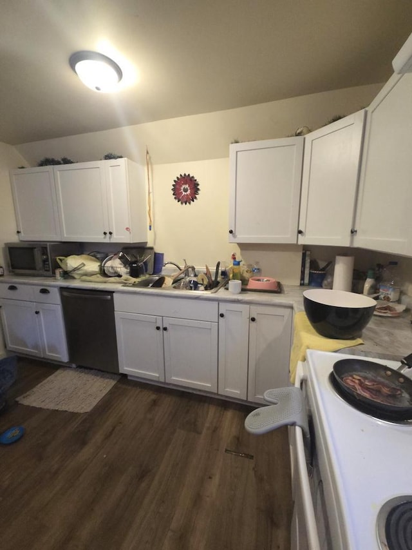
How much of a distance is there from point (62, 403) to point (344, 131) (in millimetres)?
2843

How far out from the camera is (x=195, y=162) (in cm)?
210

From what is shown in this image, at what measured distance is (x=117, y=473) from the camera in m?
1.25

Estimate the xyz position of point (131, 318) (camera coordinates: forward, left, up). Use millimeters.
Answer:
(1831, 649, -373)

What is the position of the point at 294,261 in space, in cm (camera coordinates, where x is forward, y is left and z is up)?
(194, -81, 12)

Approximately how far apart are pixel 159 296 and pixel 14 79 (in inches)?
68.9

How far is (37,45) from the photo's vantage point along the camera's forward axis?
1159mm

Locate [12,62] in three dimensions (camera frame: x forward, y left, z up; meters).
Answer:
(1.27, 1.16, 1.27)

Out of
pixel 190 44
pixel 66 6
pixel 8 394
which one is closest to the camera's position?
pixel 66 6

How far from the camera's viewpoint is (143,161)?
220 centimetres

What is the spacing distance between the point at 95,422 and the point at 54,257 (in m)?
1.60

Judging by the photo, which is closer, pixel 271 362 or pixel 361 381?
pixel 361 381

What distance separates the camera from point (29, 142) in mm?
2342

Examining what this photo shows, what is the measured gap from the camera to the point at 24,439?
4.76ft

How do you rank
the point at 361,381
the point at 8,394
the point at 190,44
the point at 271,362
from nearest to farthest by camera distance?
the point at 361,381, the point at 190,44, the point at 271,362, the point at 8,394

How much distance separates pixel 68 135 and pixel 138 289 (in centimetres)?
185

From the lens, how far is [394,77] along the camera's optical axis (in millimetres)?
917

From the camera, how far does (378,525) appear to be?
34cm

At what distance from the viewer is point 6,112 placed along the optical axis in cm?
178

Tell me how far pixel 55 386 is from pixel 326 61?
10.4 feet

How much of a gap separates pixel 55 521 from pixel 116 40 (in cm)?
248

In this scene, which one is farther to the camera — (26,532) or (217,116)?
(217,116)

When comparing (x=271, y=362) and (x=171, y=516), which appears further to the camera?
(x=271, y=362)
